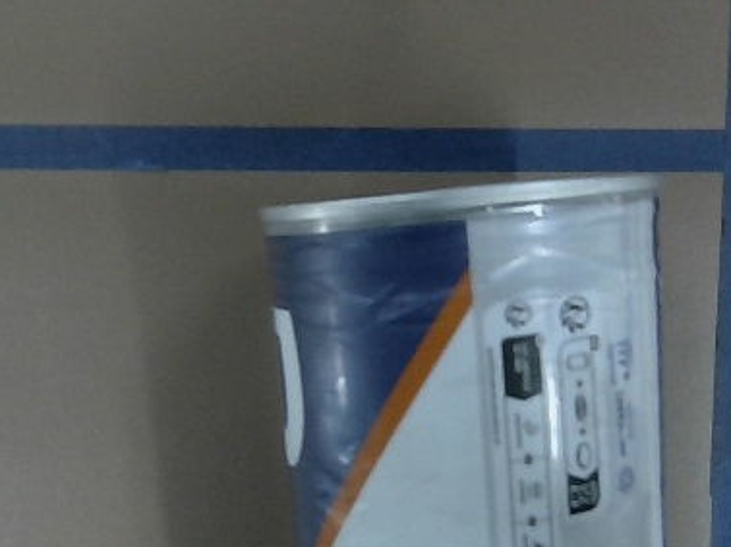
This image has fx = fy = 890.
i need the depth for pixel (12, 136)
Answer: 20.8 centimeters
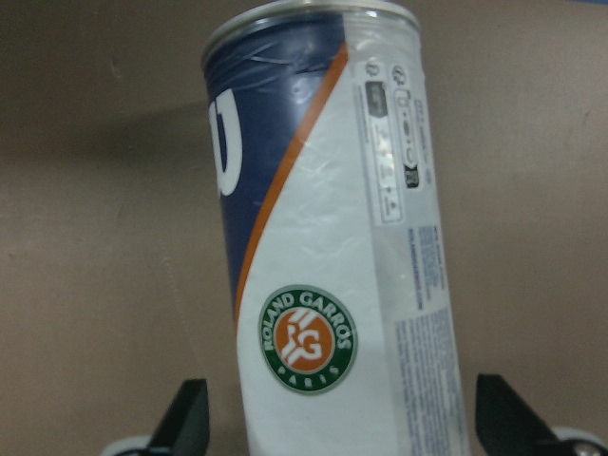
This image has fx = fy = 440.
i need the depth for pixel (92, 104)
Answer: 17.4 centimeters
